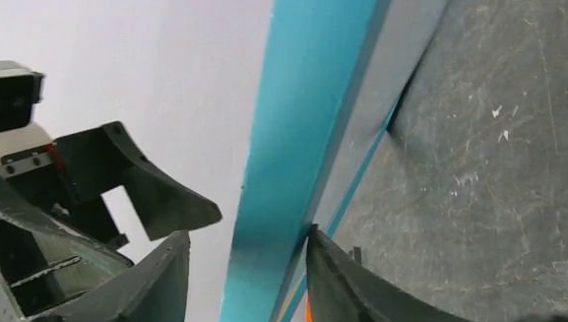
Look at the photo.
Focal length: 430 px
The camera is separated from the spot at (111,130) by 32.3 cm.
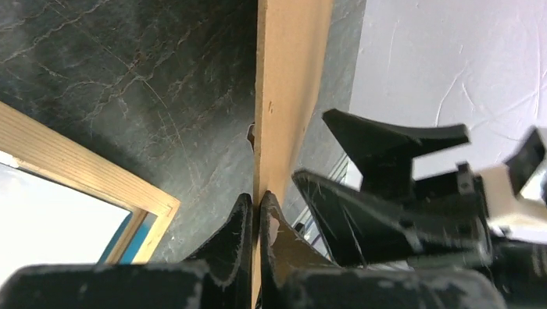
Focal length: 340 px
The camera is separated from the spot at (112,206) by 19.0 cm.
